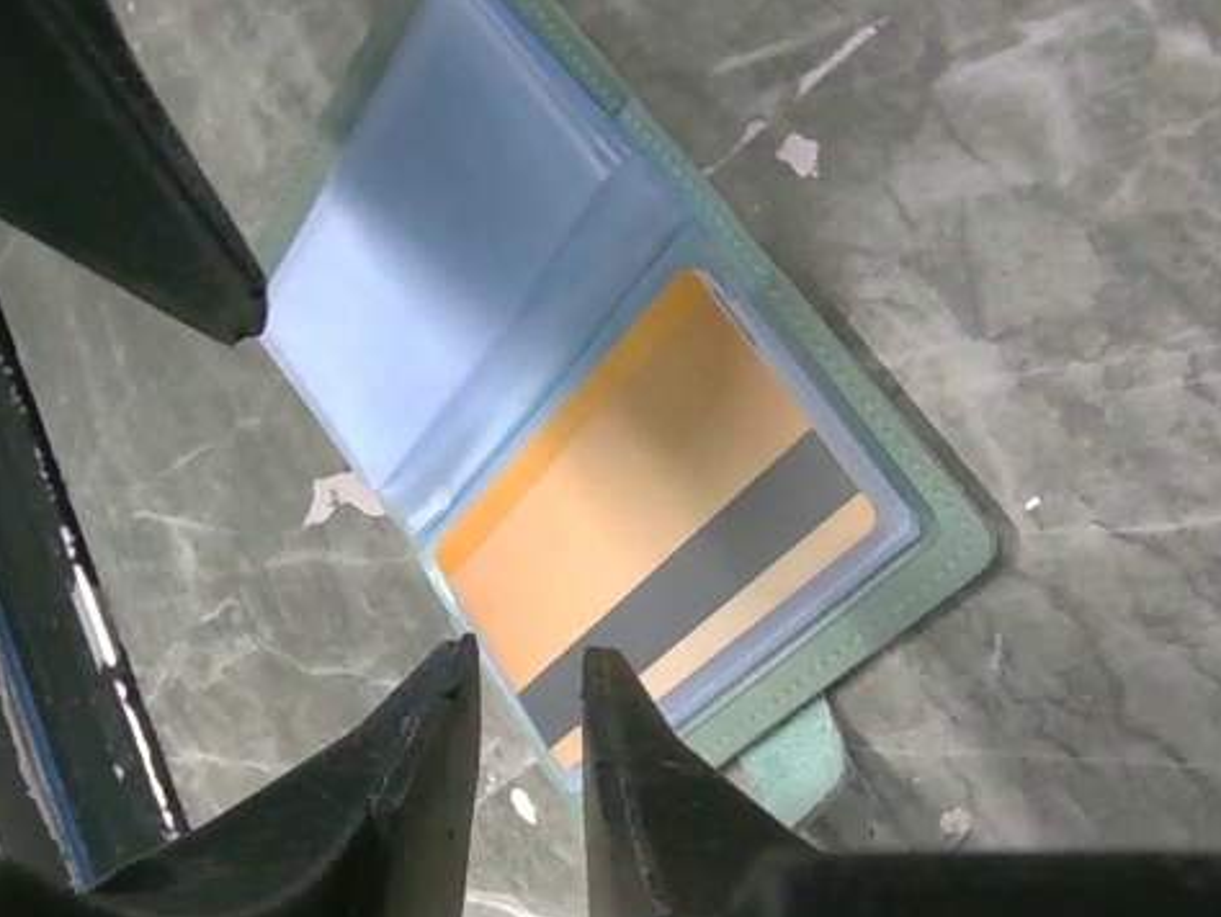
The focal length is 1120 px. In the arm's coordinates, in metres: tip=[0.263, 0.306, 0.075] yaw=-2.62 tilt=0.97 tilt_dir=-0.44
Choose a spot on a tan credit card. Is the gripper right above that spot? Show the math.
Tan credit card: at (673, 506)
Where the gripper would land: (741, 605)
Error right in the picture ≈ -0.012 m
Error up in the picture ≈ 0.016 m
Picture right, in the arm's axes = (cos(yaw), sin(yaw)) = (cos(-2.62), sin(-2.62)) = (-0.867, -0.498)
Picture up, in the arm's axes = (-sin(yaw), cos(yaw)) = (0.498, -0.867)
Move = error right * picture right + error up * picture up = -0.012 * (-0.867, -0.498) + 0.016 * (0.498, -0.867) = (0.018, -0.008) m
Target = tip + move = (0.263, 0.306) + (0.018, -0.008) = (0.281, 0.298) m
Distance to move = sqrt(0.018^2 + (-0.008)^2) = 0.01970 m
Lined up (within 0.02 m)? 0.01970 < 0.02, so yes
